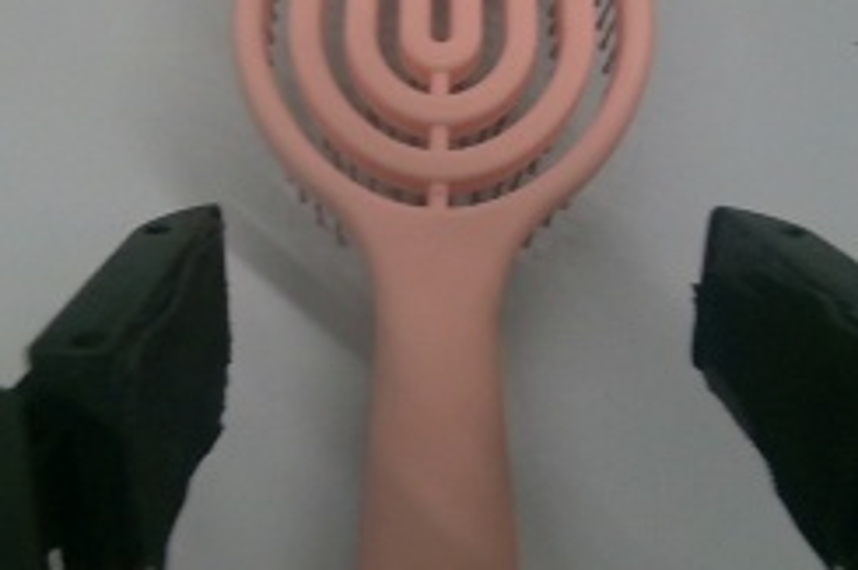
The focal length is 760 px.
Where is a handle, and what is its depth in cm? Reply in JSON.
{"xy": [439, 536], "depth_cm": 10.2}
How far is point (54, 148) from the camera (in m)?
0.15
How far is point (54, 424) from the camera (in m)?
0.07
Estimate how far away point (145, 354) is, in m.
0.07
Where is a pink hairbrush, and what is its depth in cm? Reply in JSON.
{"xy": [443, 19], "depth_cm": 13.6}
